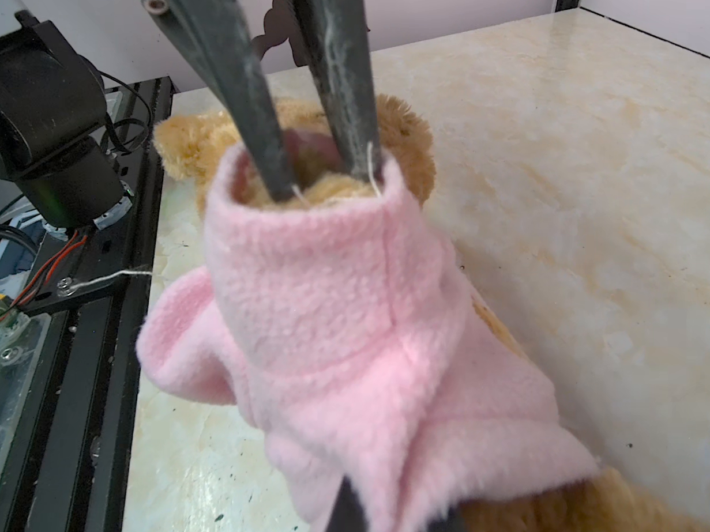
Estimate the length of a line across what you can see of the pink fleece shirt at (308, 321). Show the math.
Actual size ≈ 6.6 cm
Opposite edges: (212, 184), (443, 514)
Size in the image = √((443 - 212)² + (514 - 184)²) = 403 px
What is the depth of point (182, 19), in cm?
7.0
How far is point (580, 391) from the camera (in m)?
0.23
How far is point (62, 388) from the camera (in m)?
0.24
